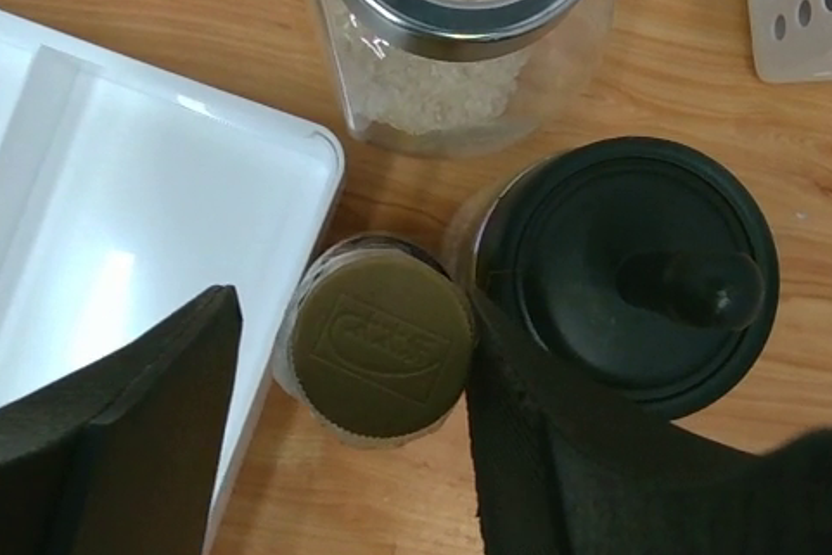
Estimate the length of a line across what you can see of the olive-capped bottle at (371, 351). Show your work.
True span ~ 3.0 cm
Edges: (319, 417), (438, 268)
Apparent span = sqrt((438 - 319)**2 + (417 - 268)**2) = 191 px
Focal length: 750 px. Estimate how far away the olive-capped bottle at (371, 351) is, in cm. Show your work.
Distance from the camera = focal length * true span / apparent span = 750 * 3.0 / 191 = 11.8 cm
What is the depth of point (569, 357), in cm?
15.7
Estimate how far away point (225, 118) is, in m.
0.251
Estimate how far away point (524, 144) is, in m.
0.269
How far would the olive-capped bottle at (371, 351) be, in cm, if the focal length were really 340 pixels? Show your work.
Distance from the camera = focal length * true span / apparent span = 340 * 3.0 / 191 = 5.3 cm
